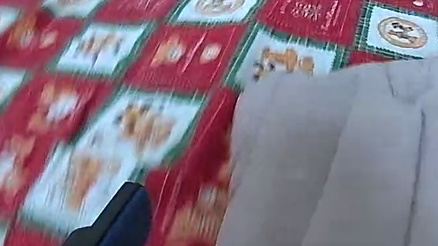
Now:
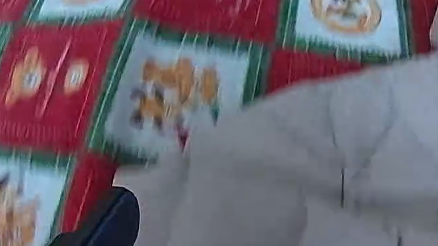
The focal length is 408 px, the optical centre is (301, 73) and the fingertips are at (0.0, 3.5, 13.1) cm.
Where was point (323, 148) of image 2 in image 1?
[381, 86]
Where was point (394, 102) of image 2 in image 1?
[432, 72]
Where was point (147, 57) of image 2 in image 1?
[265, 46]
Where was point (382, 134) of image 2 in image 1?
[423, 87]
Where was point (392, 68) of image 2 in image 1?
[432, 58]
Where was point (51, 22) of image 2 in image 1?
[189, 23]
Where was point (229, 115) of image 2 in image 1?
[319, 77]
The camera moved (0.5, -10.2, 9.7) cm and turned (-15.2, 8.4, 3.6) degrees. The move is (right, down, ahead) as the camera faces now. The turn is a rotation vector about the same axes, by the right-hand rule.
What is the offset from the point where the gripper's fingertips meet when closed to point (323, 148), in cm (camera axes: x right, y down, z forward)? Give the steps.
Same point in image 1: (381, 86)
Lens distortion: small
With the camera's turn undone = (381, 86) rotated by (15.2, -8.4, -3.6) degrees = (318, -27)
Disparity in y = -27 - 148 = -175 px
Pixels from centre = -27 - 73 = -100 px
Depth = (focal length * move down - pixels from centre * move ahead) / disparity = (408 * (-10.2) - (-100) * 9.7) / (-175) = (-4161.6 - (-970)) / (-175) = -3191.6 / (-175) = 18.2 cm
Right of the camera = (x - centre x) * depth / focal length = (323 - 301) * 18.2 / 408 = 1.0 cm
Down from the camera = (y - centre y) * depth / focal length = (148 - 73) * 18.2 / 408 = 3.3 cm
From the fingertips = (right, down, depth) - fingertips = (1.0, 3.3, 18.2) - (0.0, 3.5, 13.1) = (1.0, -0.2, 5.1) cm
Between the fingers? no
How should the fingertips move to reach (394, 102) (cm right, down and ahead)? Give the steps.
Same point in image 1: (432, 72)
Lens distortion: small
With the camera's turn undone = (432, 72) rotated by (15.2, -8.4, -3.6) degrees = (368, -44)
Disparity in y = -44 - 102 = -146 px
Pixels from centre = -44 - 73 = -117 px
Depth = (focal length * move down - pixels from centre * move ahead) / disparity = (408 * (-10.2) - (-117) * 9.7) / (-146) = (-4161.6 - (-1134.9)) / (-146) = -3026.7 / (-146) = 20.7 cm
Right of the camera = (x - centre x) * depth / focal length = (394 - 301) * 20.7 / 408 = 4.7 cm
Down from the camera = (y - centre y) * depth / focal length = (102 - 73) * 20.7 / 408 = 1.5 cm
From the fingertips = (right, down, depth) - fingertips = (4.7, 1.5, 20.7) - (0.0, 3.5, 13.1) = (4.7, -2.0, 7.6) cm
Between the fingers? no
